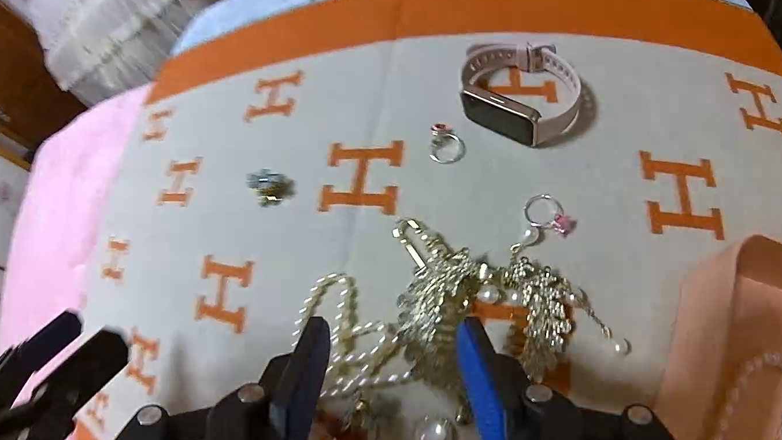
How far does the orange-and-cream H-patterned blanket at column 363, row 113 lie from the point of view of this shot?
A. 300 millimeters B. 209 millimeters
B
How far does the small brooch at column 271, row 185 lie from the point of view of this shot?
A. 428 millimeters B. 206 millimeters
B
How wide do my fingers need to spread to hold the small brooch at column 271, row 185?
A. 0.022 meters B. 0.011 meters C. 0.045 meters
A
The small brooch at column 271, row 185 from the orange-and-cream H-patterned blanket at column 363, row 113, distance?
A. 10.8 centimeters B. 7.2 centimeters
B
